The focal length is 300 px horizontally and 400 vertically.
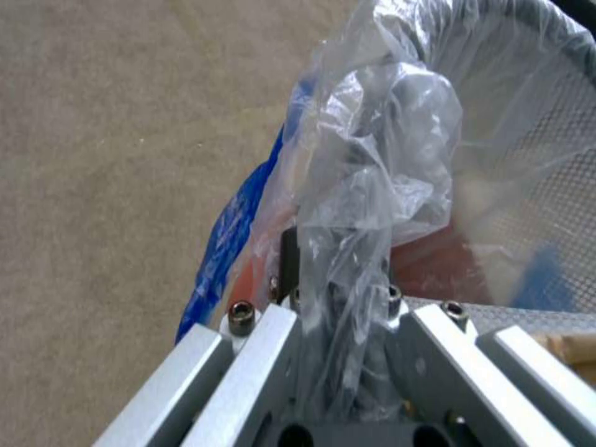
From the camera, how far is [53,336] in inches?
13.25

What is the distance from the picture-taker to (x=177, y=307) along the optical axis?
403mm

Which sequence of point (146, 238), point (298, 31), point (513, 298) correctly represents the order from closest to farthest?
point (513, 298), point (146, 238), point (298, 31)

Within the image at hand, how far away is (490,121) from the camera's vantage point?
172mm

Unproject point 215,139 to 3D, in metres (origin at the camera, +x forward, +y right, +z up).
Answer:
(0.583, -0.160, 0.121)

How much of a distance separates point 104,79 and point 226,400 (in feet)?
2.111

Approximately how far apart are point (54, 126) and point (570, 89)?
2.010 ft

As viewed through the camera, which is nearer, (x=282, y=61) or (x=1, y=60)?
(x=1, y=60)

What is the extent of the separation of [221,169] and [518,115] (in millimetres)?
466

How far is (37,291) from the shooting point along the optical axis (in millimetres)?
352

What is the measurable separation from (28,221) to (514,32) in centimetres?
51.7

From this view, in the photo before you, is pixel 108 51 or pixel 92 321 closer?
pixel 92 321

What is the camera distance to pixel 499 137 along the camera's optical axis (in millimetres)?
179

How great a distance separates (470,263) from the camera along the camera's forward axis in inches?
8.60

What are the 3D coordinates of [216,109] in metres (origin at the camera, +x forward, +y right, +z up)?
(0.628, -0.169, 0.177)

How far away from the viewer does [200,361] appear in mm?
74

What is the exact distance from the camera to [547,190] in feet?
0.602

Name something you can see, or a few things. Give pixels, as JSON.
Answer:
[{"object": "plastic liner", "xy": [366, 187]}]
